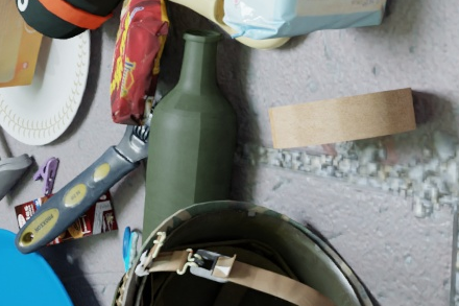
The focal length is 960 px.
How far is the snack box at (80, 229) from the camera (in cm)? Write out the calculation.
Opposite edges: (19, 228), (113, 205)
True size ≈ 10.2 cm
Apparent size = √((113 - 19)² + (228 - 205)²) = 97 px
Depth = focal length · true size / apparent size = 960 · 10.2 / 97 = 100.9 cm
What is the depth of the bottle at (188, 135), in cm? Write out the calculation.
Opposite edges: (213, 32), (143, 240)
True size ≈ 18.0 cm
Apparent size = √((213 - 143)² + (240 - 32)²) = 219 px
Depth = focal length · true size / apparent size = 960 · 18.0 / 219 = 78.9 cm
